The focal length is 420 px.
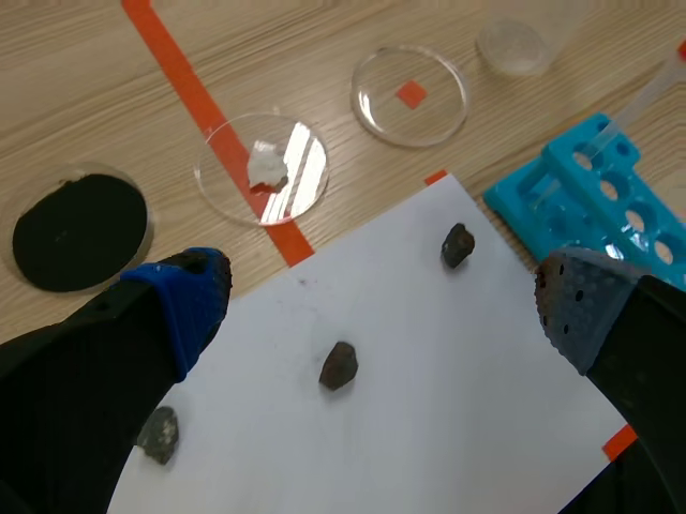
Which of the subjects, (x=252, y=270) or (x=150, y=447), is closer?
(x=150, y=447)

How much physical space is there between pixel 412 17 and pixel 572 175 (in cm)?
21.0

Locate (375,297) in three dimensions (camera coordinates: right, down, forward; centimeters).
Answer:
(1.8, 2.1, 27.1)

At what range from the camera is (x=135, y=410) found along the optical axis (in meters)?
0.081

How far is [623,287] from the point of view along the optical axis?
8.2 cm

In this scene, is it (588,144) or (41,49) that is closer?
(588,144)

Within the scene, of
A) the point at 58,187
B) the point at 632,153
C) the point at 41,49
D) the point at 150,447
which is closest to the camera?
the point at 150,447

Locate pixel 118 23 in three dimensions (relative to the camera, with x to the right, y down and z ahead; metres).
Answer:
(-0.175, -0.186, 0.320)

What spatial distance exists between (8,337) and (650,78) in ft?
1.671

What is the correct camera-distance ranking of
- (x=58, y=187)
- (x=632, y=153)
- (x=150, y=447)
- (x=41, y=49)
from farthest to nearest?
(x=41, y=49) > (x=58, y=187) > (x=632, y=153) > (x=150, y=447)

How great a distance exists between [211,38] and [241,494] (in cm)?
32.0

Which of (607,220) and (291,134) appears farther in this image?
(291,134)

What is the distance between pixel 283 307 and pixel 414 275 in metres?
0.087

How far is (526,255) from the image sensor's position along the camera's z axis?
0.291 m

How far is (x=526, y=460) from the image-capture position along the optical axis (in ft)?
0.816

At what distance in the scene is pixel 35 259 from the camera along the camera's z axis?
25.5 cm

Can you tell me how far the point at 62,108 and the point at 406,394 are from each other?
11.96 inches

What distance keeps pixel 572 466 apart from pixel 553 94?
276 millimetres

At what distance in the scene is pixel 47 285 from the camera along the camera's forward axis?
250mm

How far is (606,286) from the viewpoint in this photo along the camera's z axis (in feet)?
0.284

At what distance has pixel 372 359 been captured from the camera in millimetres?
258

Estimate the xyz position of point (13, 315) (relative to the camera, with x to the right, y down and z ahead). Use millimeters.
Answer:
(-197, 30, 246)

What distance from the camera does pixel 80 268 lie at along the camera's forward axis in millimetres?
255
